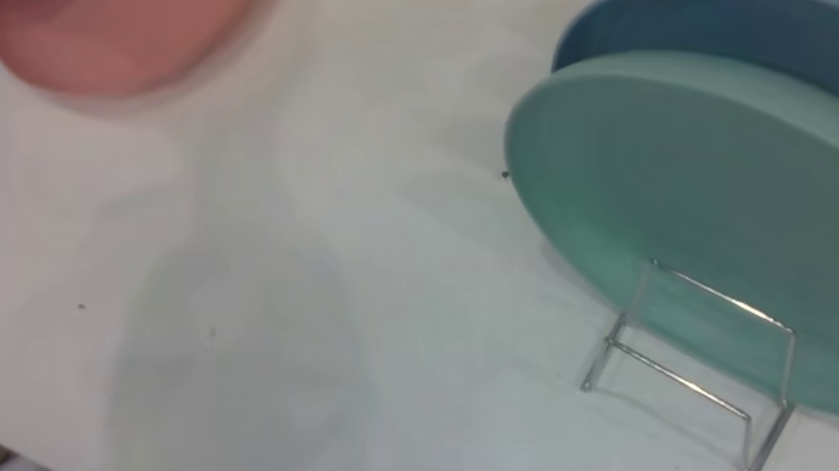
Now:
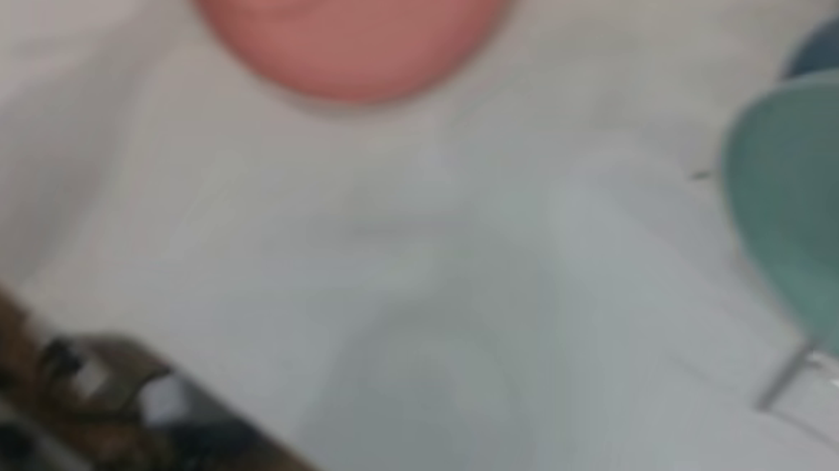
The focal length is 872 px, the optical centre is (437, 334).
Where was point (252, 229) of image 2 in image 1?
[60, 286]
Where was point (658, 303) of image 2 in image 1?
[478, 302]
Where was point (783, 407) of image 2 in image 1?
[603, 384]
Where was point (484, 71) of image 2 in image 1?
[280, 97]
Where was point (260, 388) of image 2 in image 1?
[89, 450]
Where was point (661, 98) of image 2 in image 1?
[453, 105]
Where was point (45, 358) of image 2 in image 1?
out of view
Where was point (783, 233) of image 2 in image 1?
[572, 218]
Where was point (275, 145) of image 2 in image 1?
[74, 197]
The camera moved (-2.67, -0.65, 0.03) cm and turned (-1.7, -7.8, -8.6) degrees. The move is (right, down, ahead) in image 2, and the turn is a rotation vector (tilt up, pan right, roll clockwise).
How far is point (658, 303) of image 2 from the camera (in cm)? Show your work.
Same point in image 1: (478, 302)
Lens distortion: small
Without the rotation = (478, 302) rotated by (1.7, 7.8, 8.6) degrees = (605, 291)
Parallax in x = 605 - 658 = -53 px
Pixels from centre = 605 - 437 = 168 px
Depth = (focal length × move right - pixels from centre × move ahead) / parallax = (872 × (-2.67) - 168 × 0.03) / (-53) = (-2328.24 - 5.04) / (-53) = -2333.28 / (-53) = 44.0 cm
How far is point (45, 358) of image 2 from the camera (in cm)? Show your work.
Same point in image 1: out of view, so can't triangulate
Depth ≈ 172.7 cm
